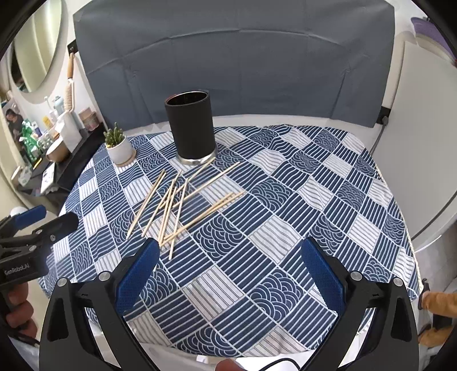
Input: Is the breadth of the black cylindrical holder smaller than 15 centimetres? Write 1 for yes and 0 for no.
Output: 1
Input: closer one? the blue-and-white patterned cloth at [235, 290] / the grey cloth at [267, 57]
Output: blue-and-white patterned cloth
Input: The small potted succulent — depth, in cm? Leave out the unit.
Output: 42.4
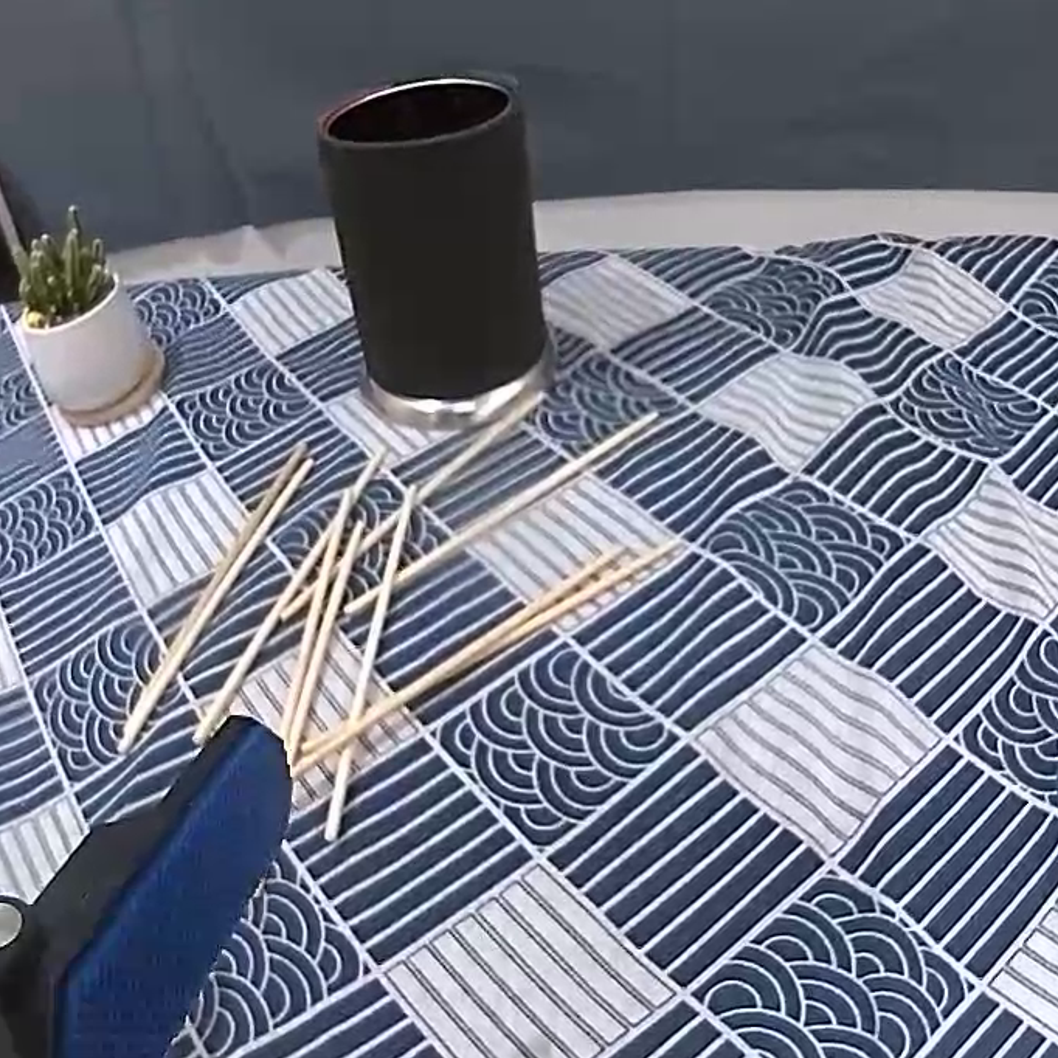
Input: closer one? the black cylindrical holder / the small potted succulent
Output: black cylindrical holder
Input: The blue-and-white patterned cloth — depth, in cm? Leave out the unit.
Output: 29.3
